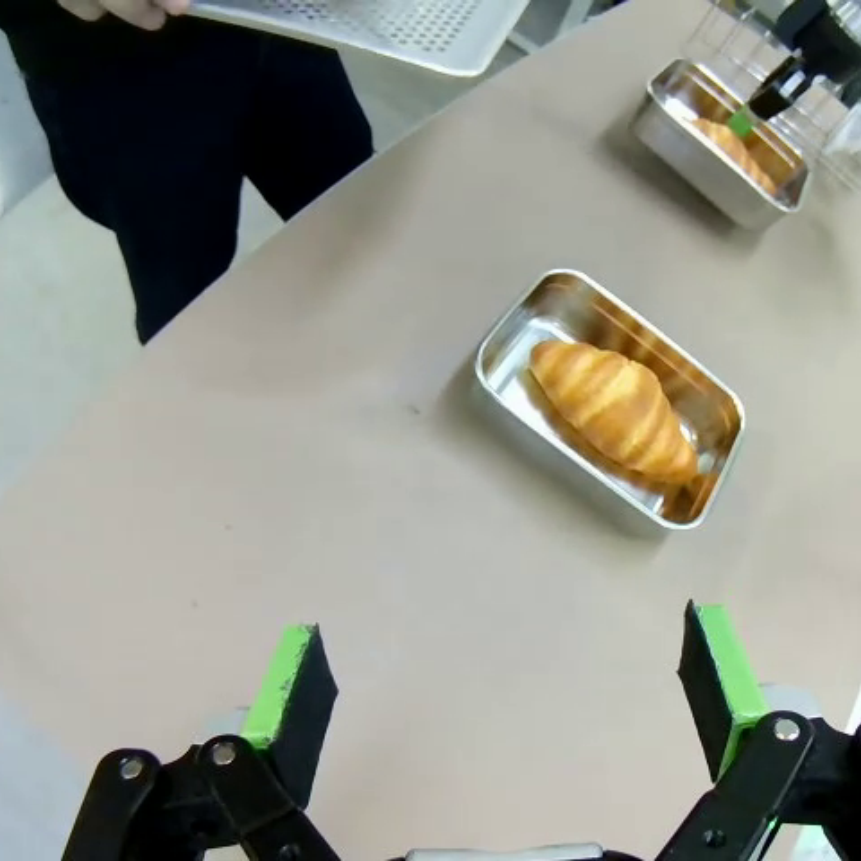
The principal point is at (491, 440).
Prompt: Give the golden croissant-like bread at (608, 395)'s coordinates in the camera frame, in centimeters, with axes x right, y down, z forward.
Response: (8.0, -3.1, 43.8)

